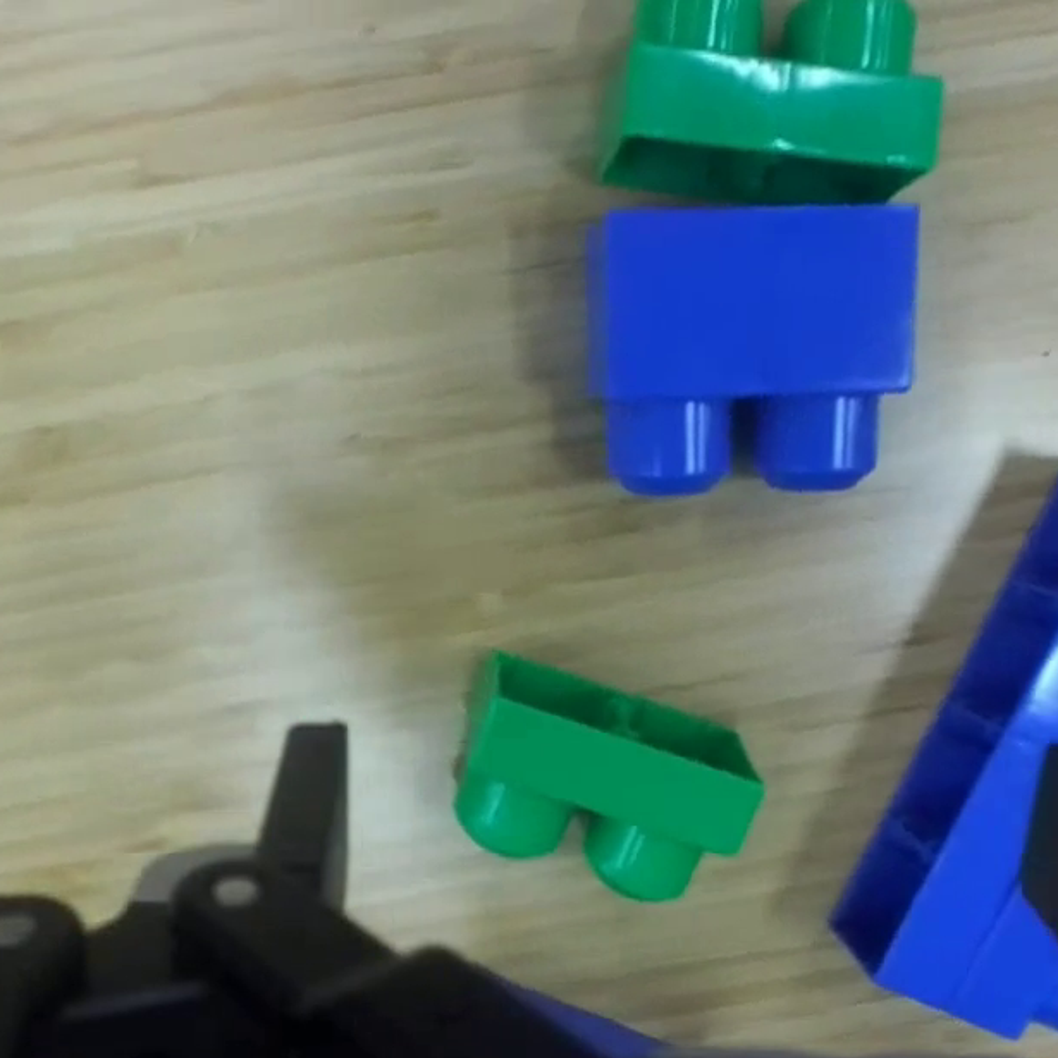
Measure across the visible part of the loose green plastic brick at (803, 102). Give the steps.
Real span: about 6.4 cm
Edge pixels: (618, 102), (941, 102)
Span in pixels = 941 - 618 = 323 px
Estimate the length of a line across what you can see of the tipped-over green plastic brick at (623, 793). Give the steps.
Real span: about 6.5 cm
Edge pixels: (464, 740), (748, 835)
Span in pixels = sqrt((748 - 464)^2 + (835 - 740)^2) = 299 px
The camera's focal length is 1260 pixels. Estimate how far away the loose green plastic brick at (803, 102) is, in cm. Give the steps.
Depth = focal length * real span / span in pixels = 1260 * 6.4 / 323 = 25.0 cm
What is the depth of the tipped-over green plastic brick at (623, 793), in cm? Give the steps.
Depth = focal length * real span / span in pixels = 1260 * 6.5 / 299 = 27.4 cm
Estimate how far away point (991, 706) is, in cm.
28.6
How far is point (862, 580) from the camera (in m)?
0.298
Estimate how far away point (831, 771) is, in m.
0.307
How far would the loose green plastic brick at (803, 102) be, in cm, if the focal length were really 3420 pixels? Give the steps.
Depth = focal length * real span / span in pixels = 3420 * 6.4 / 323 = 67.8 cm
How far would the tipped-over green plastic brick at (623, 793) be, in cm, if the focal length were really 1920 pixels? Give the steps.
Depth = focal length * real span / span in pixels = 1920 * 6.5 / 299 = 41.7 cm
